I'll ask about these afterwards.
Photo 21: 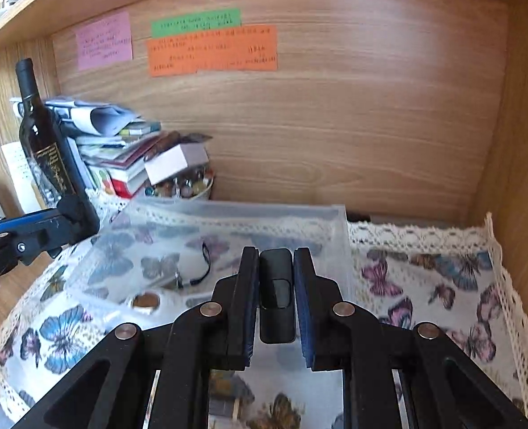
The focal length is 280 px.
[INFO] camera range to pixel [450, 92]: 26.8 cm
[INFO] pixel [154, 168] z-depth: 37.2 cm
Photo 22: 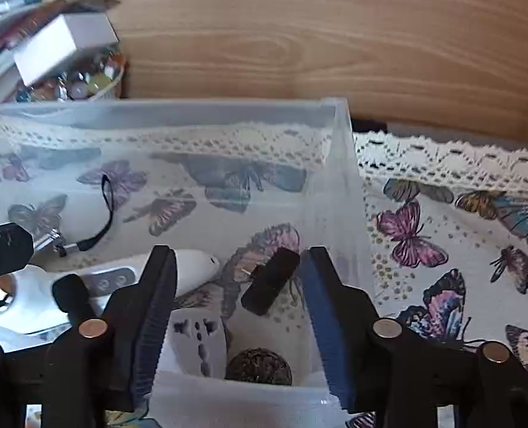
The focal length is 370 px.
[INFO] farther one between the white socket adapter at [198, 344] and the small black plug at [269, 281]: the small black plug
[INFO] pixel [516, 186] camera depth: 24.2 cm
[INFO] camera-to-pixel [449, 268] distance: 21.5 cm
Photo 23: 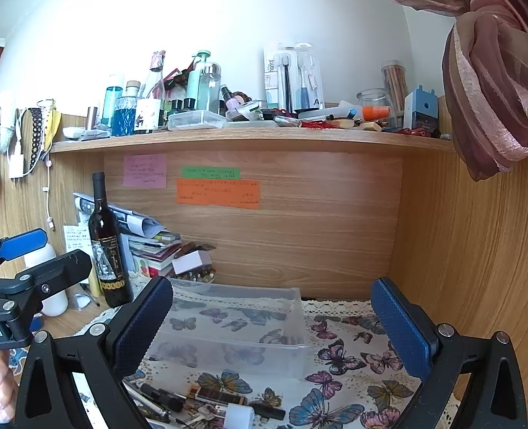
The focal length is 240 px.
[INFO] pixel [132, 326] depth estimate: 6.8 cm
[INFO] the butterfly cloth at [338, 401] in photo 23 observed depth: 23.4 cm
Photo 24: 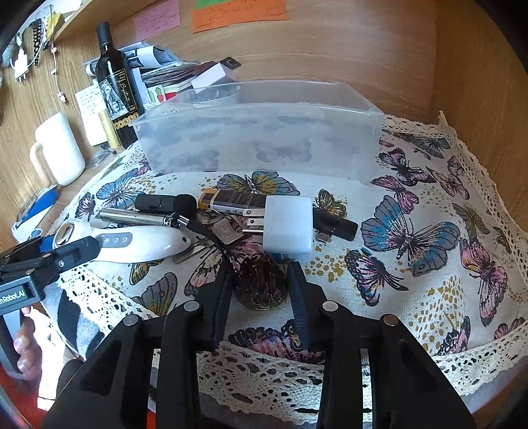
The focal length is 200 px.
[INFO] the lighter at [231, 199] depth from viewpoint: 16.5 cm
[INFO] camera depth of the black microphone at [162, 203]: 15.9 cm
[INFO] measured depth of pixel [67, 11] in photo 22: 24.4 cm
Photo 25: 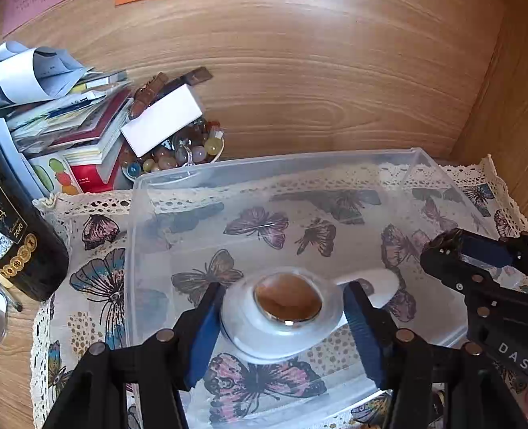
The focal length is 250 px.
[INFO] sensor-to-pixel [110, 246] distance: 18.4 cm
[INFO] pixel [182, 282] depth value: 18.0 cm
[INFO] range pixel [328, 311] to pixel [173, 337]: 6.5 cm
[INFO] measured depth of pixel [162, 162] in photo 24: 21.2 cm
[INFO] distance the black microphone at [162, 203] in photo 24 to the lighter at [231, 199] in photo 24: 6.0 cm
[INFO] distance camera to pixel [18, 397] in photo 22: 6.4 cm
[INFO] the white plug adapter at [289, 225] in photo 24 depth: 11.3 cm
